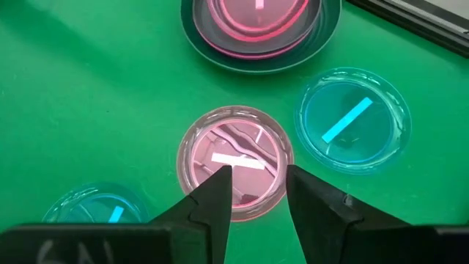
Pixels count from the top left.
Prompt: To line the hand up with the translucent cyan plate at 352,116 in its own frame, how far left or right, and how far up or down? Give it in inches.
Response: 6.3 in right, 1.7 in down

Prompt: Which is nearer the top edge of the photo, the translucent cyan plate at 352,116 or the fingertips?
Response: the translucent cyan plate at 352,116

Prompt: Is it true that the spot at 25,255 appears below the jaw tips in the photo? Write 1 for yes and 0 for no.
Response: 1

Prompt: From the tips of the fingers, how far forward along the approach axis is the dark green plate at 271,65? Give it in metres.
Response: 0.267 m

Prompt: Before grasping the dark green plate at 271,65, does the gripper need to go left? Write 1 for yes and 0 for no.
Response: 0

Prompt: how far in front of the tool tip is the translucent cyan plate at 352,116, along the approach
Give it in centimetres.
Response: 23.6 cm

